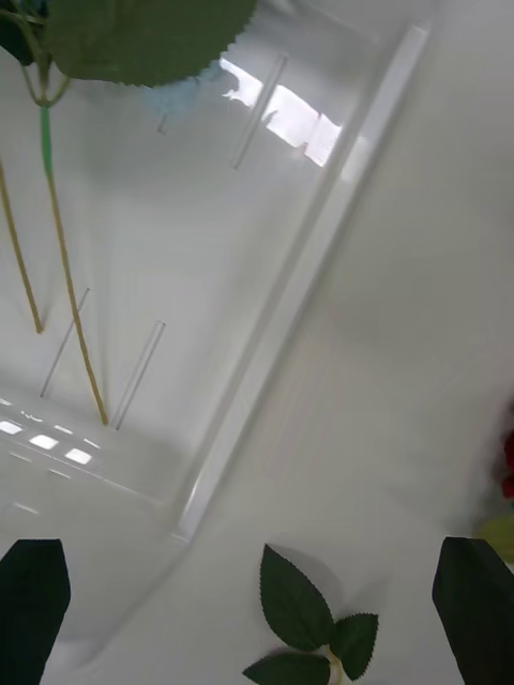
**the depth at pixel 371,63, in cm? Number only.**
26.2

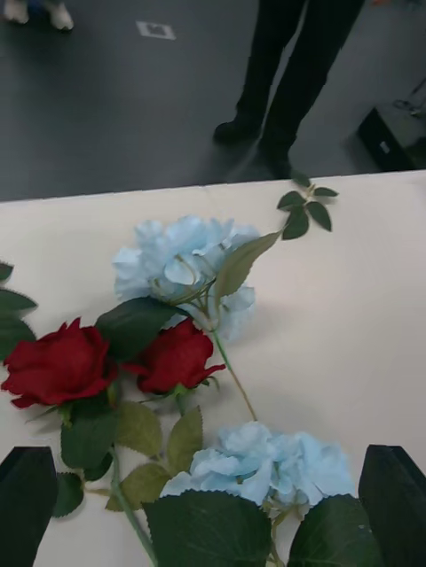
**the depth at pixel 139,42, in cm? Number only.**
189.1

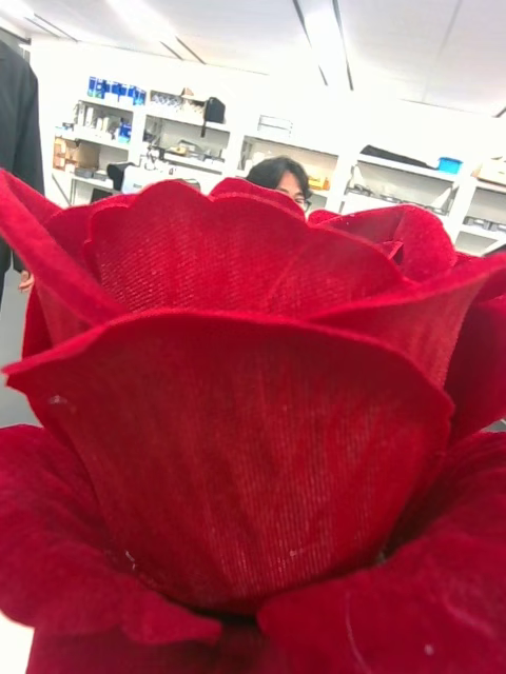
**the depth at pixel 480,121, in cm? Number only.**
513.5

